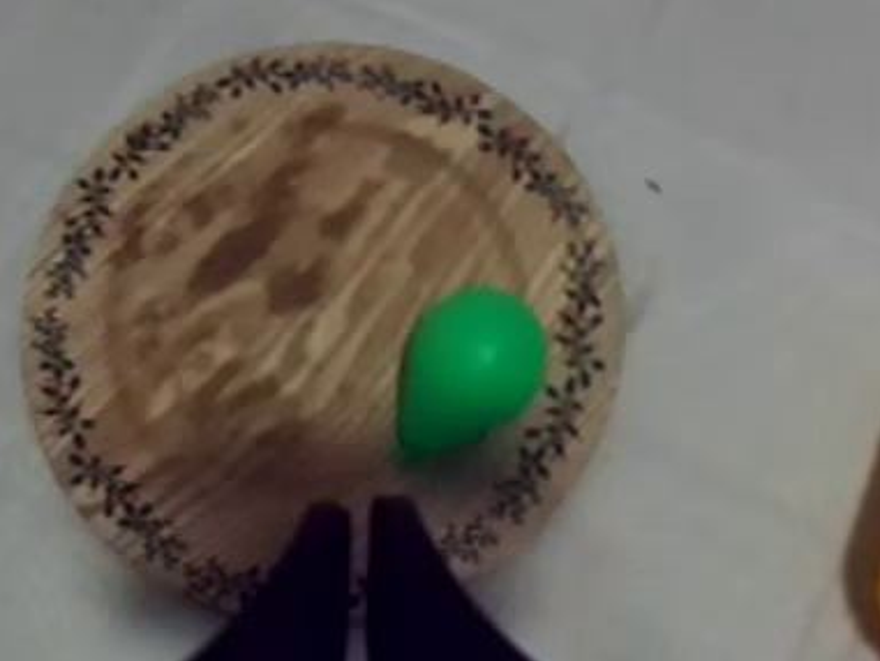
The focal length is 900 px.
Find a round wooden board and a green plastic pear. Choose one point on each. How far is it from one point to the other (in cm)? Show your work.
Round wooden board: at (331, 183), depth: about 46.8 cm
Green plastic pear: at (472, 364), depth: about 38.0 cm
Offset across the image: about 11.2 cm
Depth offset = 46.8 - 38.0 = 8.8 cm
Straight-line distance = sqrt(offset across the image^2 + depth offset^2) = sqrt(11.2^2 + 8.8^2) = 14.2 cm
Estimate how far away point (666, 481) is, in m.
0.422
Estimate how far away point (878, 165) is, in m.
0.475
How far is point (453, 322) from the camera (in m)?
0.385
